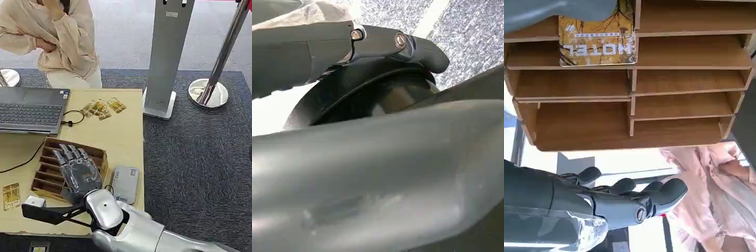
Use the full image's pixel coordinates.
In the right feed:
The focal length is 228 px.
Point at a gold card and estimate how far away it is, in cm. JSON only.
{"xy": [597, 39], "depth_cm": 16.0}
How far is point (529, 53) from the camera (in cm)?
17.7
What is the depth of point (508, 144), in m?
2.286
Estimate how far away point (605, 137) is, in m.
0.234
